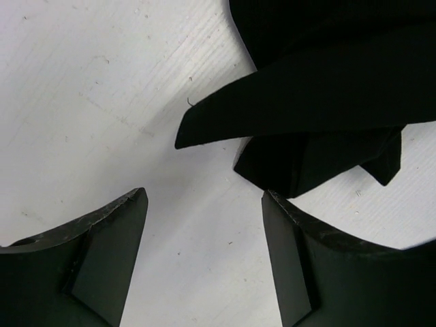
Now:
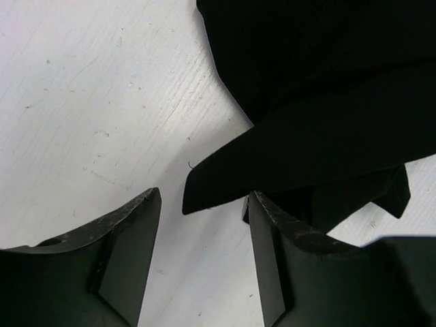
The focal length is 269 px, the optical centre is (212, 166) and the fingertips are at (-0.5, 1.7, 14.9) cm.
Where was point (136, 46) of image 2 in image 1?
out of view
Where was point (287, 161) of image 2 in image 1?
[285, 105]
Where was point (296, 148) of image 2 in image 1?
[297, 94]
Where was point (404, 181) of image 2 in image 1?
[397, 151]
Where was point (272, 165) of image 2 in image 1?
[270, 108]
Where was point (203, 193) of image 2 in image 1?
[198, 130]
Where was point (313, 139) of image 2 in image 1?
[316, 88]
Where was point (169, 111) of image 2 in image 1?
[175, 46]
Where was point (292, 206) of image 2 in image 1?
[284, 156]
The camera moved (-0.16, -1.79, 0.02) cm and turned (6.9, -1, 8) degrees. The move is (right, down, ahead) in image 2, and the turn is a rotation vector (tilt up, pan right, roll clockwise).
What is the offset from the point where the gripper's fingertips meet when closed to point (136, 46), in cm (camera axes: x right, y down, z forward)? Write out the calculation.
Match in image 1: out of view, so can't triangulate
Depth ~ 20.2 cm
Right of the camera = (x - centre x) * depth / focal length = (136 - 212) * 20.2 / 269 = -5.7 cm
Down from the camera = (y - centre y) * depth / focal length = (46 - 166) * 20.2 / 269 = -9.0 cm
From the fingertips = (right, down, depth) - fingertips = (-5.7, -9.0, 20.2) - (-0.5, 1.7, 14.9) = (-5.2, -10.7, 5.3) cm
Between the fingers? no
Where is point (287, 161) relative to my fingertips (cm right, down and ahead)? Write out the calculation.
Match in image 1: (285, 105)
Lens distortion: small
Corrected for the turn = (285, 105) rotated by (-6.9, 1, -8) degrees = (282, 128)
Shift in y = 128 - 161 = -33 px
Pixels from centre = 128 - 166 = -38 px
Depth = (focal length * move down - pixels from centre * move ahead) / shift = (269 * (-1.79) - (-38) * 0.02) / (-33) = (-481.51 - (-0.76)) / (-33) = -480.75 / (-33) = 14.6 cm
Right of the camera = (x - centre x) * depth / focal length = (287 - 212) * 14.6 / 269 = 4.1 cm
Down from the camera = (y - centre y) * depth / focal length = (161 - 166) * 14.6 / 269 = -0.3 cm
From the fingertips = (right, down, depth) - fingertips = (4.1, -0.3, 14.6) - (-0.5, 1.7, 14.9) = (4.6, -2.0, -0.3) cm
Between the fingers? maybe
